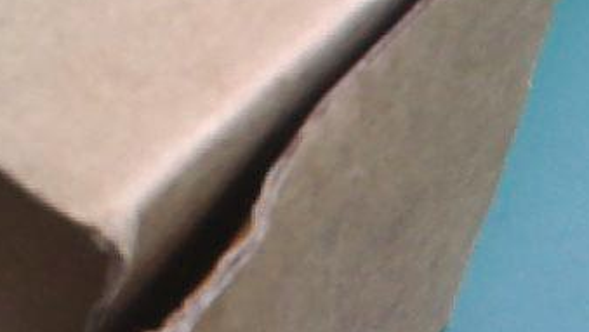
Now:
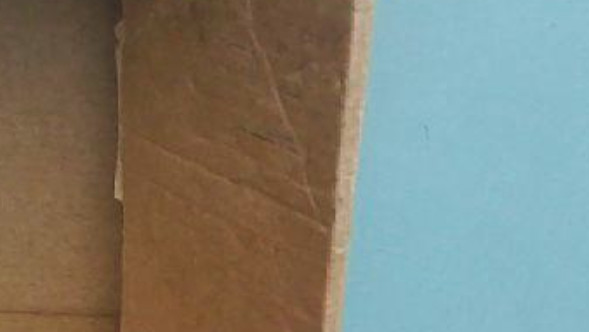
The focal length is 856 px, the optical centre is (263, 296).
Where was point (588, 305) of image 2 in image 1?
out of view
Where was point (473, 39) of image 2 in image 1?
out of view
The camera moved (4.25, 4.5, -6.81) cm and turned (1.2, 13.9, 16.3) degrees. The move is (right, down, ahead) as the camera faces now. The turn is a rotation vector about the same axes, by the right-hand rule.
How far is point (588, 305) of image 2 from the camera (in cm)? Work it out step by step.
In image 1: out of view, so can't triangulate
Depth ~ 34.4 cm
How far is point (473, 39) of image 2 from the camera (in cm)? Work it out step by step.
In image 1: out of view, so can't triangulate
Depth ~ 40.2 cm
